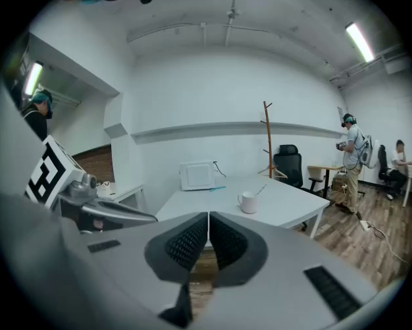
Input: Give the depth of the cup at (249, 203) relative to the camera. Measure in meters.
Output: Roughly 0.438 meters.
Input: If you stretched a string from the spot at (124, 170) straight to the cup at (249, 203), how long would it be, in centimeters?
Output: Roughly 163.2 centimeters.
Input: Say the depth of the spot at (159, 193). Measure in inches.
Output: Roughly 55.5 inches.
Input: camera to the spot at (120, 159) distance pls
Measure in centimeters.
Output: Roughly 122.9 centimeters.
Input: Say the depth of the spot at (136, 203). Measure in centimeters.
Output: Roughly 128.3 centimeters.
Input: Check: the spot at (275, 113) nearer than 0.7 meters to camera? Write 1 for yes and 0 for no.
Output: 0
